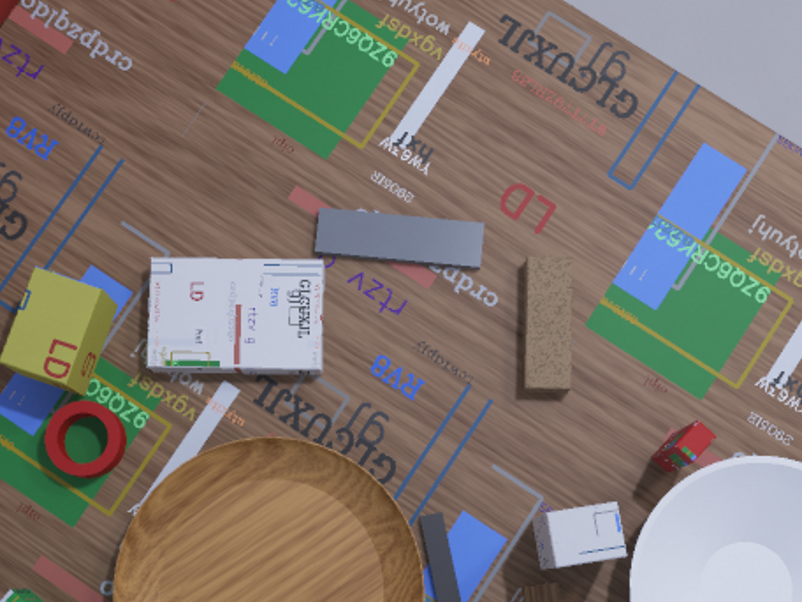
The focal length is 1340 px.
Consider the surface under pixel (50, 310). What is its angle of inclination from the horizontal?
0°.

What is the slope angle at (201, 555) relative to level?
0°.

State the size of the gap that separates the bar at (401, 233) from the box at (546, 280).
29 millimeters.

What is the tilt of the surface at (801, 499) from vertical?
49°.

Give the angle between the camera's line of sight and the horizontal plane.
78°.

